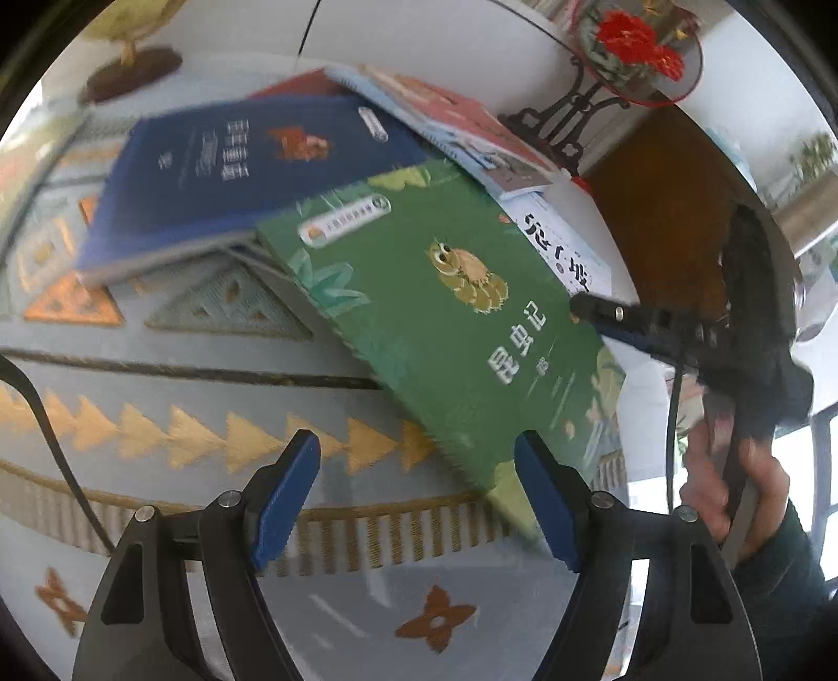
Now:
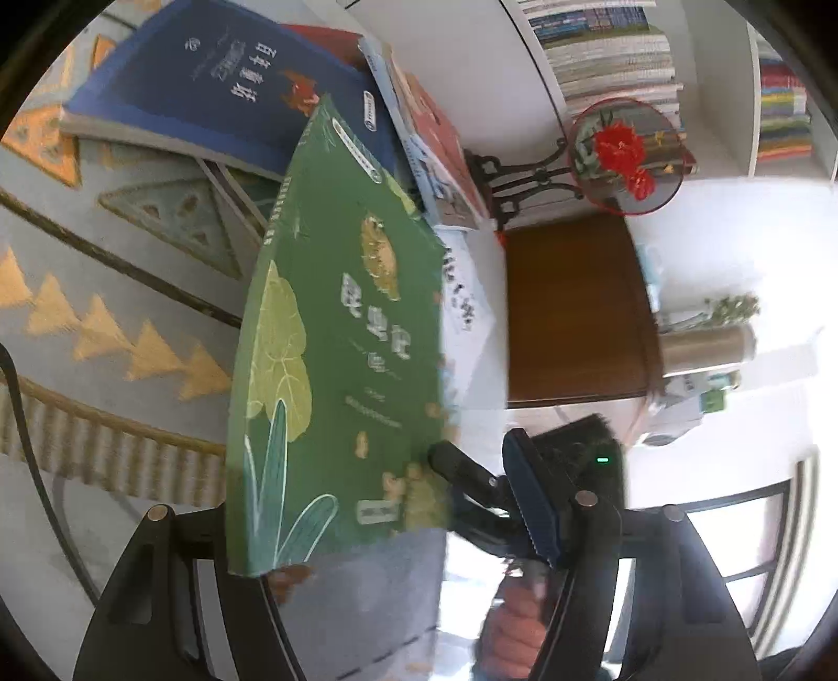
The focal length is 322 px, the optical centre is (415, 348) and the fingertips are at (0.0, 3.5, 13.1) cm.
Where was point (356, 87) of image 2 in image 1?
[347, 111]
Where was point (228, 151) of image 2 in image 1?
[246, 228]
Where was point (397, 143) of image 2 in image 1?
[418, 137]
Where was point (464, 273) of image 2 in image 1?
[559, 233]
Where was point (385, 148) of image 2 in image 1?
[409, 146]
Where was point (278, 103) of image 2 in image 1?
[273, 164]
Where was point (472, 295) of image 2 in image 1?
[577, 252]
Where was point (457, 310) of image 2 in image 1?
[567, 274]
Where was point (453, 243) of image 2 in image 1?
[532, 207]
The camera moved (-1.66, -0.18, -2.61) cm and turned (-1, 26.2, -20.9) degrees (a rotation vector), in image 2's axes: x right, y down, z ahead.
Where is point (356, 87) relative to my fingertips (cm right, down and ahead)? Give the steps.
Match in image 1: (347, 111)
Lens distortion: too large to triangulate
Depth ~ 19.8 cm
Right of the camera ~ -4.9 cm
Down from the camera ~ -21.6 cm
Offset = (right, down, depth) - fingertips = (-4.9, -21.6, 19.8) - (0.0, 3.5, 13.1) = (-4.9, -25.1, 6.7) cm
Would the fingertips close on that exact spot? no
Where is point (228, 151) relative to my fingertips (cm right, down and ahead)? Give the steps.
Match in image 1: (246, 228)
Lens distortion: too large to triangulate
Depth ~ 11.2 cm
Right of the camera ~ -8.9 cm
Down from the camera ~ -9.3 cm
Offset = (right, down, depth) - fingertips = (-8.9, -9.3, 11.2) - (0.0, 3.5, 13.1) = (-8.9, -12.8, -1.9) cm
Would the fingertips close on that exact spot? no
